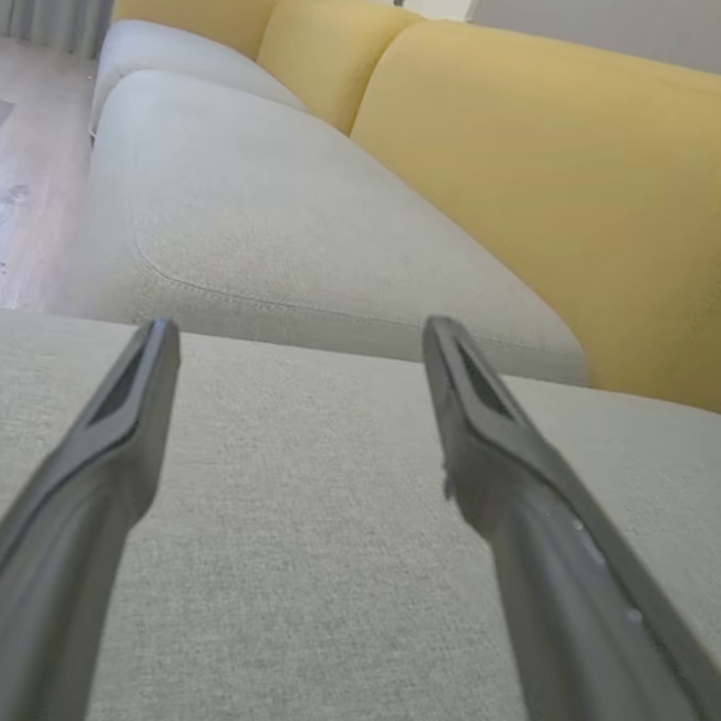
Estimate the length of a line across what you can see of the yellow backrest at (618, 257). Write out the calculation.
True size ≈ 40.8 cm
Endpoints: (590, 363), (671, 66)
Size in the image = √((671 − 590)² + (363 − 66)²) = 308 px
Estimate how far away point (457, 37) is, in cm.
131.2
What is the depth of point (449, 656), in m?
0.218
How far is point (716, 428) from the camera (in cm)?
54.3
